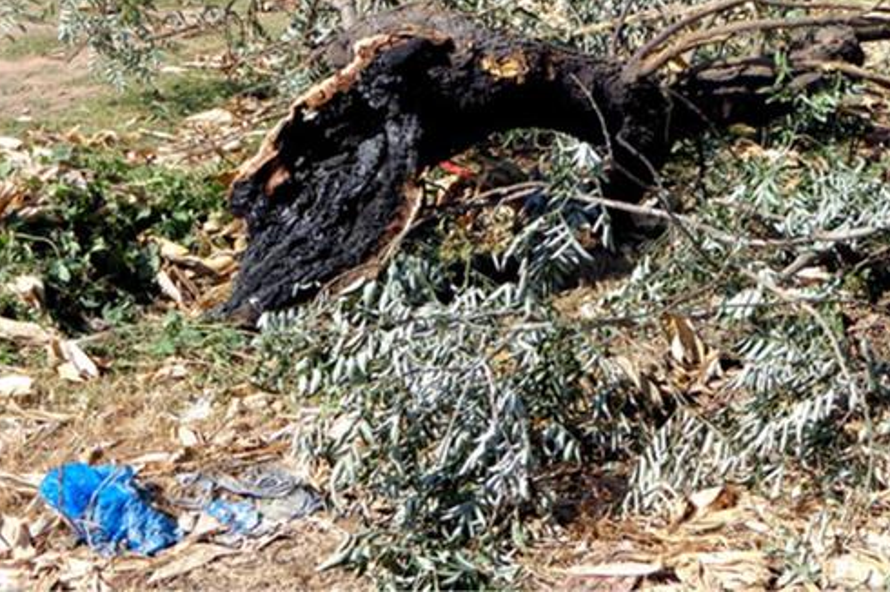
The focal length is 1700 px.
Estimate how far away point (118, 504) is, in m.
4.113
